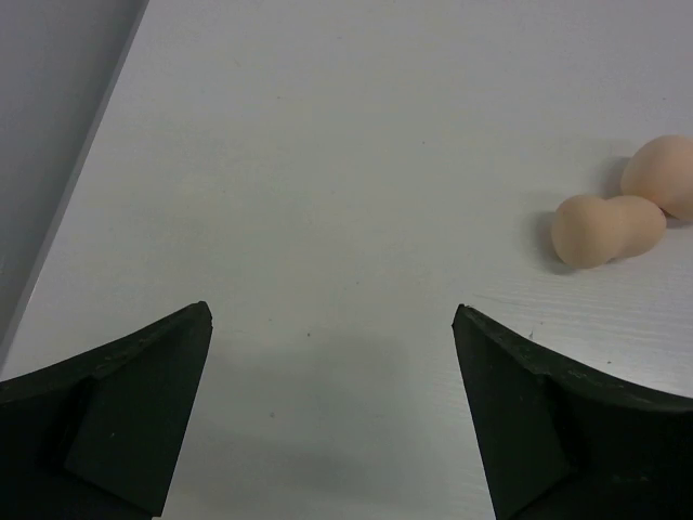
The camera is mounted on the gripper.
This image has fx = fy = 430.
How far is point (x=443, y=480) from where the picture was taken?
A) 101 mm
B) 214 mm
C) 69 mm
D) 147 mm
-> B)
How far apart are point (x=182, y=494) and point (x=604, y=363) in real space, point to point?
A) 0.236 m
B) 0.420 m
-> A)
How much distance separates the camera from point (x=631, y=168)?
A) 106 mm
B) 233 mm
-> B)
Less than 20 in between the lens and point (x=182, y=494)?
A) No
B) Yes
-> B)
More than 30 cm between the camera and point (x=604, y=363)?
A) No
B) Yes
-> A)
